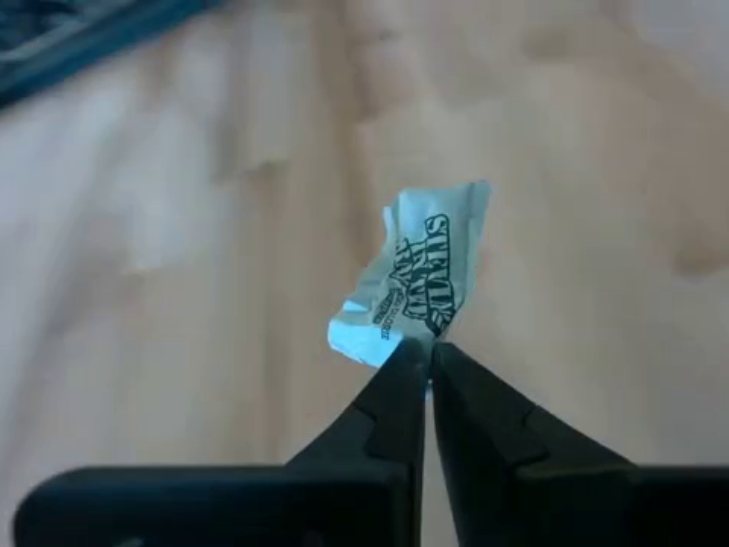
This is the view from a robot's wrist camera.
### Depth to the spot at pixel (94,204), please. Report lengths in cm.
30.1

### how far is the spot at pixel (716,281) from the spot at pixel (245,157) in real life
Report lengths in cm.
22.2

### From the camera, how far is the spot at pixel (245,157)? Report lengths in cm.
26.9

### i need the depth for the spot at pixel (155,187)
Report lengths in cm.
28.5

